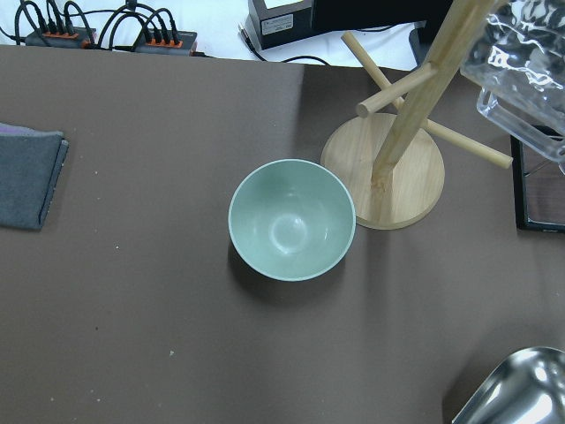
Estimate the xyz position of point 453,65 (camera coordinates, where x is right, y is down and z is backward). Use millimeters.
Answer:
(120, -102, -288)

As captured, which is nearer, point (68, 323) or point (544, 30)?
point (544, 30)

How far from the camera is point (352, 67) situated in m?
0.554

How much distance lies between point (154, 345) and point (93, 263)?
122mm

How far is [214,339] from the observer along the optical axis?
453 mm

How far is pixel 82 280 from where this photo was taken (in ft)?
1.552

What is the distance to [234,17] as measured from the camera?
0.703 m

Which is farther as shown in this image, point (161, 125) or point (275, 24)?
point (275, 24)

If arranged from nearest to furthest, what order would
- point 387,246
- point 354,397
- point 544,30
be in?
point 544,30, point 354,397, point 387,246

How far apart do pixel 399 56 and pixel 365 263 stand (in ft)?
1.270

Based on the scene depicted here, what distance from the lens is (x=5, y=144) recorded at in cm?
51.3

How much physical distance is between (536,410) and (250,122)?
0.455 m

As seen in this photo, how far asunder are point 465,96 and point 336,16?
7.87 inches

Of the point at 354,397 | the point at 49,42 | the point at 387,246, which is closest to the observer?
the point at 354,397

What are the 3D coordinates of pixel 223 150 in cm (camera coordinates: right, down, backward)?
(-7.6, -7.7, -52.0)

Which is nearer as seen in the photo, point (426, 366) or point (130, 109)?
point (426, 366)

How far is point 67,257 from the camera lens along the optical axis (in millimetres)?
481

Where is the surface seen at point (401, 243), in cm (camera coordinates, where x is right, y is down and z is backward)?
(13.9, 3.9, -48.3)

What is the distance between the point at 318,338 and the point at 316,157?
219 millimetres

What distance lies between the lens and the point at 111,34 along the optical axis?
632 mm

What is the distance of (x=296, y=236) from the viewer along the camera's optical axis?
477mm

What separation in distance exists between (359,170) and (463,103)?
176 millimetres

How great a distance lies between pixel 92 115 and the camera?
53.6cm
